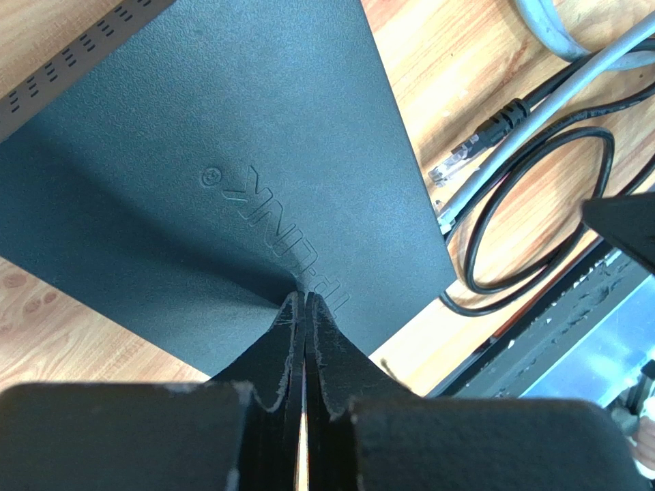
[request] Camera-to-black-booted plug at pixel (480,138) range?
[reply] 18.8 centimetres.
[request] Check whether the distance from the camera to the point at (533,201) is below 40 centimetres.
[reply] Yes.
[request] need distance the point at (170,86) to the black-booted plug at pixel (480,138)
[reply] 13.7 centimetres.
